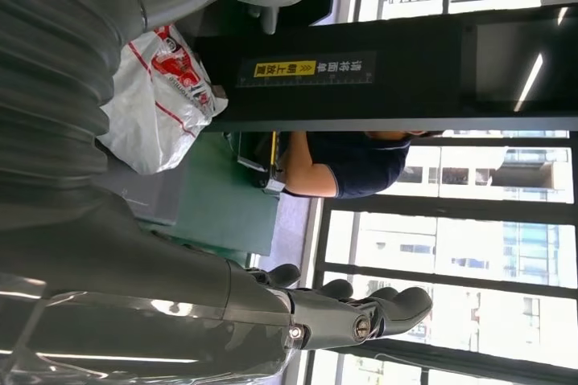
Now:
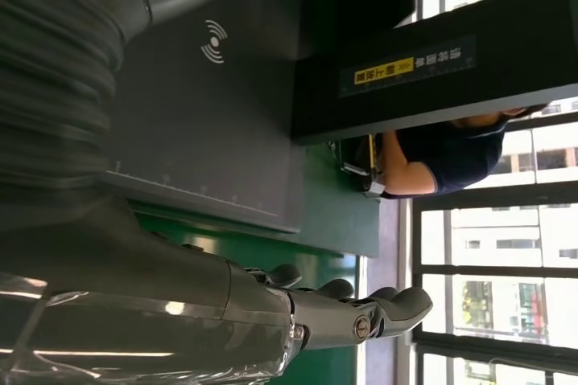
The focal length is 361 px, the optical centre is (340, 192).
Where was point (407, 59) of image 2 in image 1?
[310, 62]
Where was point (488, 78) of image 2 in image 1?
[382, 96]
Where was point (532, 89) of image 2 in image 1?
[418, 115]
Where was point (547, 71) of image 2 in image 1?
[434, 100]
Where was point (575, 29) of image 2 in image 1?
[463, 66]
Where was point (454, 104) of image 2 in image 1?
[347, 116]
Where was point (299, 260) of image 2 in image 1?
hidden
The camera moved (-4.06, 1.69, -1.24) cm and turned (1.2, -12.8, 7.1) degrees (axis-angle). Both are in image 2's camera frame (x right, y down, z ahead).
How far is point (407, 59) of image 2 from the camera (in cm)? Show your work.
In image 1: (310, 62)
Lens distortion: small
Without the rotation = (310, 62) rotated by (-1.2, 12.8, -7.1) degrees = (375, 70)
Parallax in x = 375 − 407 = -32 px
Pixels from centre = 375 − 340 = 35 px
Depth = (focal length × move right − pixels from centre × move ahead) / parallax = (361 × (-4.06) − 35 × (-1.24)) / (-32) = (-1465.66 − (-43.4)) / (-32) = -1422.26 / (-32) = 44.4 cm
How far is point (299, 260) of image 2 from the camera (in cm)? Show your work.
In image 1: hidden, so can't triangulate
Estimated depth ≈ 62.9 cm
